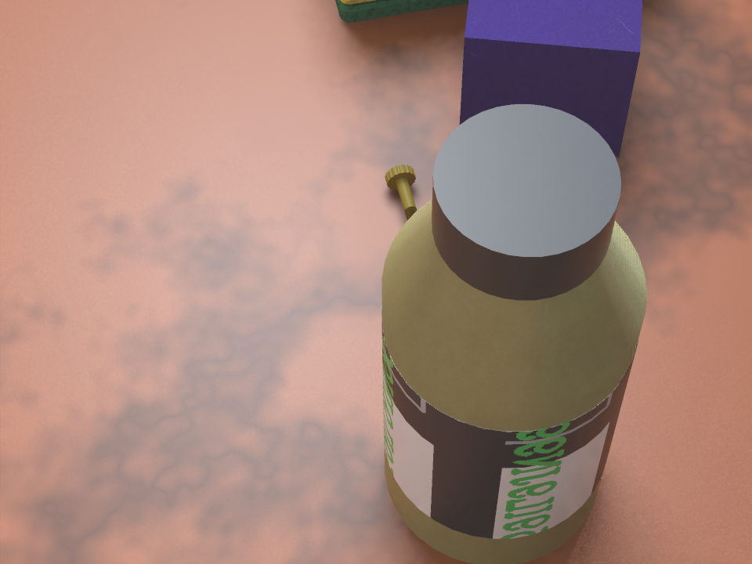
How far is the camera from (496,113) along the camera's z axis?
0.840ft

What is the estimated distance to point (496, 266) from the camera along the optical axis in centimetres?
24.5

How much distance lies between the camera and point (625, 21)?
35.4 centimetres

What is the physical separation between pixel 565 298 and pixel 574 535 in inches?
3.63

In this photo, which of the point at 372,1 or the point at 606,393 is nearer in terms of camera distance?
the point at 606,393

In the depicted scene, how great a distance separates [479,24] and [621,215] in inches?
2.31

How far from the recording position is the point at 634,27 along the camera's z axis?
0.35 m

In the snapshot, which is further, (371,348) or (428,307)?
(371,348)

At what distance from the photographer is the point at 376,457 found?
34.1 cm

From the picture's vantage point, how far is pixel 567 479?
0.30 m

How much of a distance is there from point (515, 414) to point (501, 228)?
0.04 m

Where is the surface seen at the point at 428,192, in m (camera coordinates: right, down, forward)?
(0.013, -0.022, 0.378)

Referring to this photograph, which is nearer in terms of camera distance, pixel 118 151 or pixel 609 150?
pixel 609 150

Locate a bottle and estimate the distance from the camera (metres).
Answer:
[508, 337], 0.258 metres

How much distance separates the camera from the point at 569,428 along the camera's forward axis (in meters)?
0.28

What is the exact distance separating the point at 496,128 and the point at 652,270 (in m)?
0.12

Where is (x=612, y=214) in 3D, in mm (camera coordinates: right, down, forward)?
(37, -11, 245)

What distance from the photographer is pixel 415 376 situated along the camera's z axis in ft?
0.90
